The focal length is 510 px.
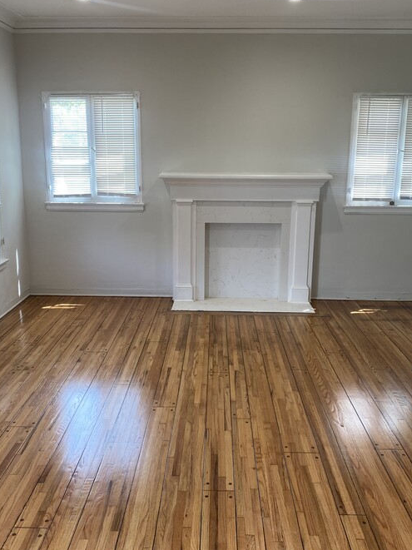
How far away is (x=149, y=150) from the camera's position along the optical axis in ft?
17.6

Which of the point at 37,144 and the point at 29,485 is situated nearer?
the point at 29,485

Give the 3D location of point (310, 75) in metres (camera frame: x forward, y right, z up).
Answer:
(5.15, 1.07, 2.03)

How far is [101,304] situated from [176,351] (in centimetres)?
151

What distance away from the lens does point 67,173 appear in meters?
5.47

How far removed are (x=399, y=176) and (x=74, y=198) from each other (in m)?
3.47

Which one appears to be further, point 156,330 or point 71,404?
point 156,330

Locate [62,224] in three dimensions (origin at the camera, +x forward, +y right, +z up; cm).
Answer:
(557, -157, 55)

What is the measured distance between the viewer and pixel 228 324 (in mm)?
4893

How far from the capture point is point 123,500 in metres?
2.49

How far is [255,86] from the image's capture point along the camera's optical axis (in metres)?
5.18

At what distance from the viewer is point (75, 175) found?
546cm

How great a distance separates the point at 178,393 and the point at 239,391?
0.43m

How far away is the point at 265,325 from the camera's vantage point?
16.0 feet

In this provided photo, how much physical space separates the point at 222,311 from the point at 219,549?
10.4 feet

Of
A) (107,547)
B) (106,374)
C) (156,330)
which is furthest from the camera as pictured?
(156,330)

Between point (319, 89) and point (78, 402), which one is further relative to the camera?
point (319, 89)

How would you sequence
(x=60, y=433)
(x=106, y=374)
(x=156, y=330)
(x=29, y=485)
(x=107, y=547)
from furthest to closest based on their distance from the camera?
(x=156, y=330) → (x=106, y=374) → (x=60, y=433) → (x=29, y=485) → (x=107, y=547)

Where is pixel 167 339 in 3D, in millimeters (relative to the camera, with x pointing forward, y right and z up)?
(4540, -339, -568)

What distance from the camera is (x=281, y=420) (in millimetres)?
3218

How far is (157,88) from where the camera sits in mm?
5225

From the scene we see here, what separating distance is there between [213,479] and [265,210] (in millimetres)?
3257

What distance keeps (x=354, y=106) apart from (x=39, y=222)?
3.55m
